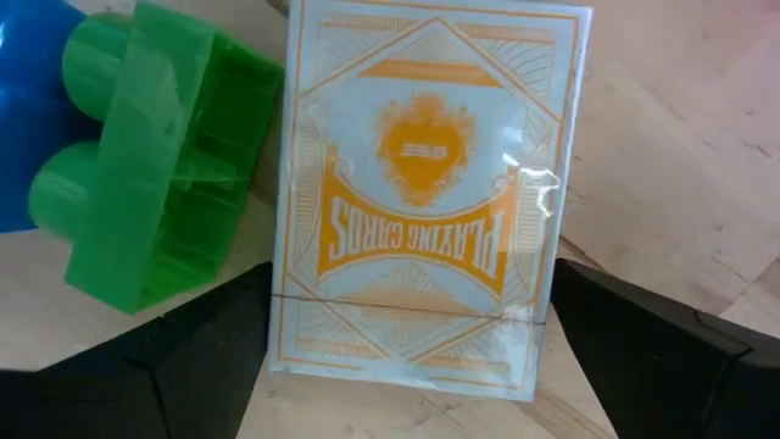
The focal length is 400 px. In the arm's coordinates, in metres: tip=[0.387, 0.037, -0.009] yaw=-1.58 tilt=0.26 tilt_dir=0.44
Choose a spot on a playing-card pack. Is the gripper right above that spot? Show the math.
Playing-card pack: at (421, 201)
Going straight down, the gripper lands at: (427, 284)
Offset right in the image ≈ -0.002 m
Offset up in the image ≈ 0.025 m
Image right, in the arm's axes = (cos(yaw), sin(yaw)) = (cos(-1.58), sin(-1.58)) = (-0.009, -1.000)
Image up, in the arm's axes = (-sin(yaw), cos(yaw)) = (1.000, -0.009)
Move = offset right × image right + offset up × image up = -0.002 × (-0.009, -1.000) + 0.025 × (1.000, -0.009) = (0.025, 0.002) m
Target = tip + move = (0.387, 0.037) + (0.025, 0.002) = (0.412, 0.039) m
Distance to move = √(0.025² + 0.002²) = 0.025 m
Lined up (within 0.02 m)? 0.025 ≥ 0.02, so no
